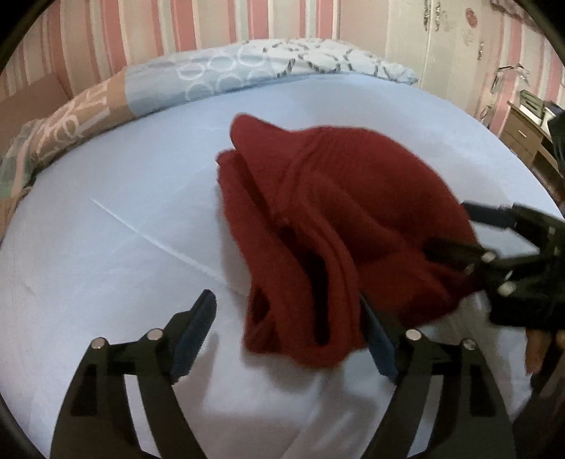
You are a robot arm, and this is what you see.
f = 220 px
1. the depth at the sheet at column 105, row 247 (cm)?
Approximately 20.3 cm.
2. Could you estimate how far point column 109, row 142 is from the camera (cm)?
I'd estimate 43.2 cm.
3. Depth reading at point column 136, row 386 (cm)?
Depth: 11.2 cm.
4. Depth reading at point column 269, row 56 (cm)?
I'd estimate 55.7 cm.
5. What's the depth to point column 349, row 64 (cm)?
Point column 349, row 64 sits about 63.5 cm away.
6. Find the distance between point column 222, row 81 and the camera. Answer in cm.
Around 54.9 cm.
